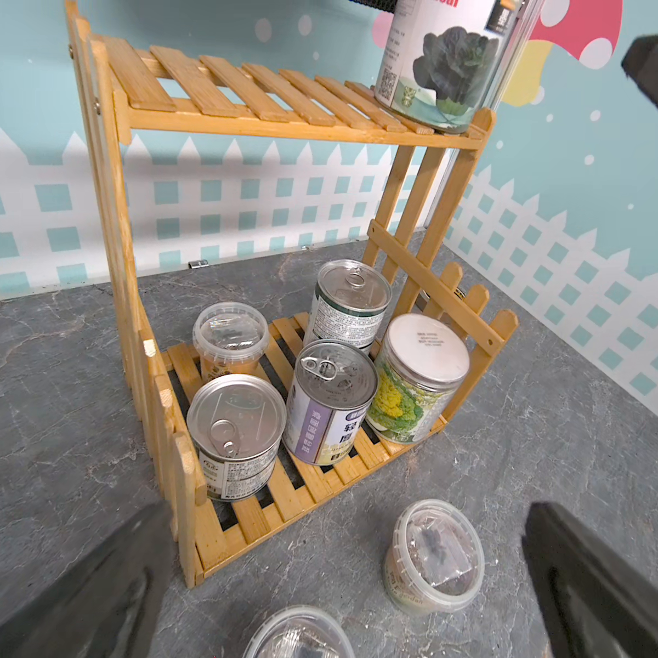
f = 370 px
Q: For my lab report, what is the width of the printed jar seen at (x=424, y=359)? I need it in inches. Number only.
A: 2.9
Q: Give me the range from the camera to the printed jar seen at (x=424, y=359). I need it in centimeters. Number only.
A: 33.7
